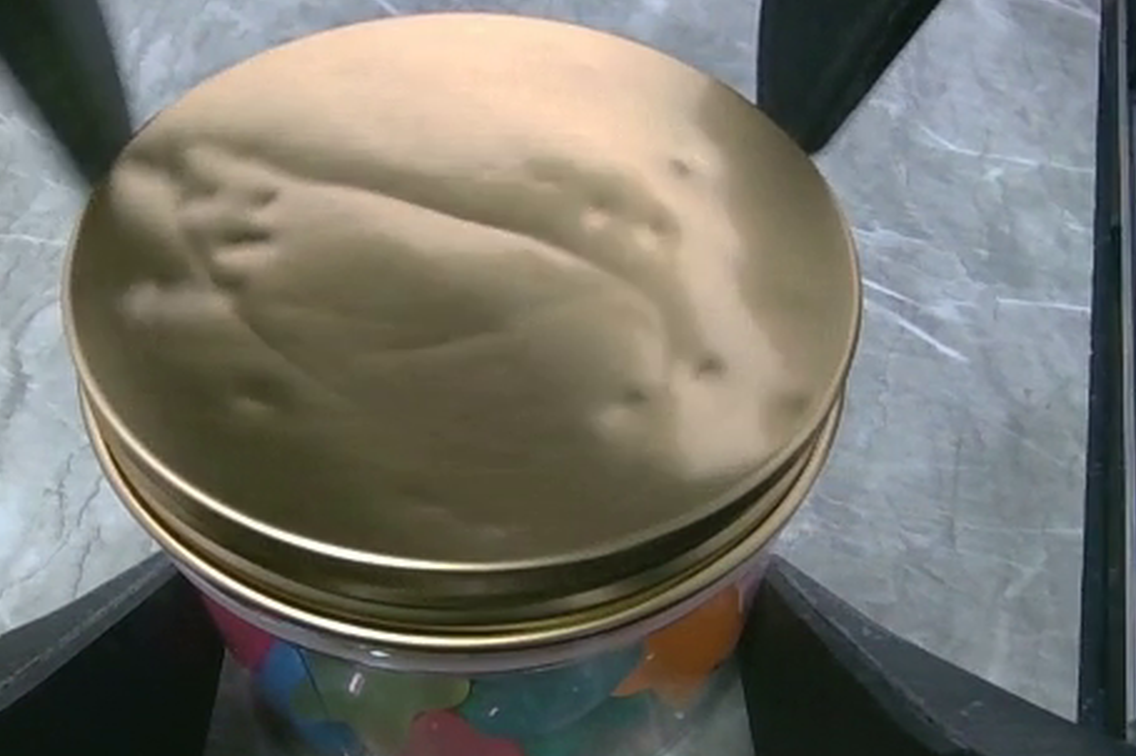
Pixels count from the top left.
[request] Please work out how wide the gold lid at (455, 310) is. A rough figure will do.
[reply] The breadth of the gold lid at (455, 310) is about 0.08 m.
